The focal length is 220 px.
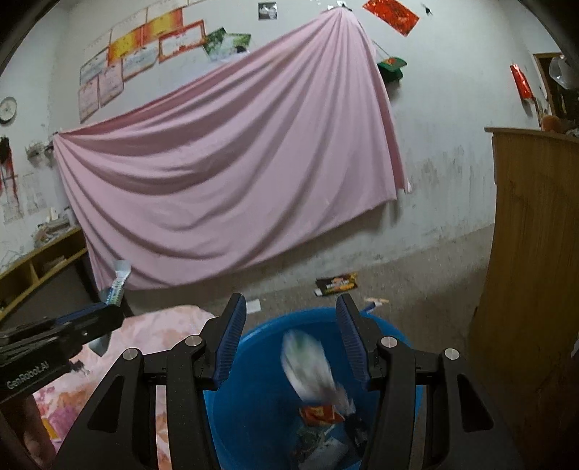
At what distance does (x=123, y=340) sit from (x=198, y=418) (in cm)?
35.3

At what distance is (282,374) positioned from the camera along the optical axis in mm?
328

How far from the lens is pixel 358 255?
3.876ft

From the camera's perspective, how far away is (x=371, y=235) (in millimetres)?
1143

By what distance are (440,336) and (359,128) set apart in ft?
3.10

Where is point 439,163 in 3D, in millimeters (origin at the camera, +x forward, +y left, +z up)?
(1022, -891, 452)

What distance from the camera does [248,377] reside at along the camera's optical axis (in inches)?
11.36

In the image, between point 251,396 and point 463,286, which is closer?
point 251,396

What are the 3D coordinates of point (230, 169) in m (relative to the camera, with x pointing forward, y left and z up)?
(0.941, 0.254, 0.322)

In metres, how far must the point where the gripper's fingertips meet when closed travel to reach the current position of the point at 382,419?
0.09

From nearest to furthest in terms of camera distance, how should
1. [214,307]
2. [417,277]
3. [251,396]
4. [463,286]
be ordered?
[251,396], [463,286], [417,277], [214,307]

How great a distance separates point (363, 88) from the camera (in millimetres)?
817

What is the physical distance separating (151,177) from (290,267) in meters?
0.85

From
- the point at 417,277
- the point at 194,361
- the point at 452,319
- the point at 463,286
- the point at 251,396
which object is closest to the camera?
the point at 194,361

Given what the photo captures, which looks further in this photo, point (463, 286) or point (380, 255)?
point (380, 255)

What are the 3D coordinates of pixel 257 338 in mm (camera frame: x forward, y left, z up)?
(311, 45, -148)

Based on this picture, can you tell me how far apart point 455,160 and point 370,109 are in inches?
26.74

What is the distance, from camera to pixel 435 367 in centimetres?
5.9

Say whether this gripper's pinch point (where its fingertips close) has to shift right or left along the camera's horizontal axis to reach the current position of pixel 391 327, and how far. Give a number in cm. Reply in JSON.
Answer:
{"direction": "right", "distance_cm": 12.5}

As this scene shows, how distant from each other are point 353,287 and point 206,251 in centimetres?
74.9

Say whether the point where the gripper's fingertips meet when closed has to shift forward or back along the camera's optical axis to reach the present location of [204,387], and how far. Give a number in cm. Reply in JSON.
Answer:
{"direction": "back", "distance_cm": 6.8}

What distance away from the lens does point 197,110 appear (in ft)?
2.70

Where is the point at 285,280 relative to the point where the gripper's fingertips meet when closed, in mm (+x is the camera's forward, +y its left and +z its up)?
(1067, 12, -177)

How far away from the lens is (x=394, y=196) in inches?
37.79

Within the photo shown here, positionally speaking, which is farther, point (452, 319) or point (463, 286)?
point (463, 286)

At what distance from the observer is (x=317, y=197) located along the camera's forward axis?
98.0cm

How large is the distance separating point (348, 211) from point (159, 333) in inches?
36.19
